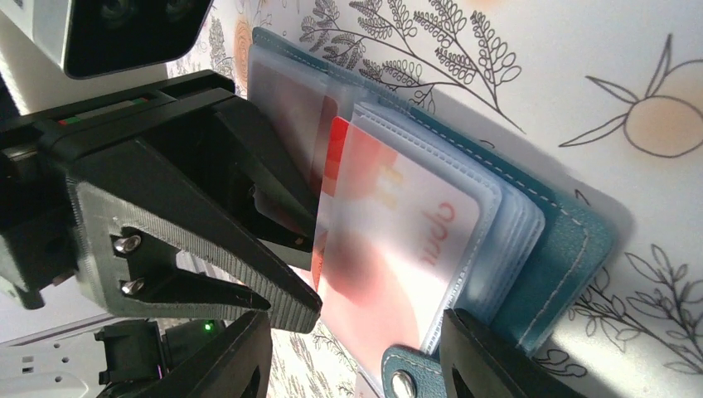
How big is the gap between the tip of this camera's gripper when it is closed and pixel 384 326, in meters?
0.023

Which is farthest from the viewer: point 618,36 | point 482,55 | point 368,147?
point 368,147

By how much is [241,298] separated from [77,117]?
0.249 feet

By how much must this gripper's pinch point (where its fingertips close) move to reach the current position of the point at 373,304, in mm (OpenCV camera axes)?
(5, 0, 22)

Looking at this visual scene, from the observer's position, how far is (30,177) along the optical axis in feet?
0.324

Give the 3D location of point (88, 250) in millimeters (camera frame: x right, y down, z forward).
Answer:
(-84, 16, 112)

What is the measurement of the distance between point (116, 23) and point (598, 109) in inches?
4.30

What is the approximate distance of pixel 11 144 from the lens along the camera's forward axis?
0.320ft

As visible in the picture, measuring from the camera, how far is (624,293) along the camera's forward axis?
2.58 inches

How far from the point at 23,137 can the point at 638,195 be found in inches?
5.87

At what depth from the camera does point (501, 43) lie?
0.077 metres

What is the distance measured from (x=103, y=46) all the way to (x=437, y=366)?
0.401 feet

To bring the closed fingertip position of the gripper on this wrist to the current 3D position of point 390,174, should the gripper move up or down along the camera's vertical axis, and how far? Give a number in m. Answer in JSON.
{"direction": "up", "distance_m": 0.042}

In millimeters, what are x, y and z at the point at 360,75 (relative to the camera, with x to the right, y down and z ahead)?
(2, -44, 122)

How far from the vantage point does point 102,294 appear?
12.3cm

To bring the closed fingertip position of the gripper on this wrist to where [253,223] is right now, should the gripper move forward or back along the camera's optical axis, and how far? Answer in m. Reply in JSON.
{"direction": "forward", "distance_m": 0.057}

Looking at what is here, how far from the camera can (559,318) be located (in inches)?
2.97

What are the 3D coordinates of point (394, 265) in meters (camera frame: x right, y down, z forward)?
(0.012, 0.019, 0.105)

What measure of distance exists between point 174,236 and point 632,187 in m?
0.108

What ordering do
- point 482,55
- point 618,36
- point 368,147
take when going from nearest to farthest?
point 618,36 < point 482,55 < point 368,147

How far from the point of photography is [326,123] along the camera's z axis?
0.399 ft

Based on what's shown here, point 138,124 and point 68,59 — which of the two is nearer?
point 68,59

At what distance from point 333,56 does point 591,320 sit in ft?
0.379

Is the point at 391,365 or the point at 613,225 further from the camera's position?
the point at 391,365

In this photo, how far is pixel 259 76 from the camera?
149 millimetres

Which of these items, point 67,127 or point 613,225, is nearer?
point 613,225

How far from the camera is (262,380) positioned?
0.287 feet
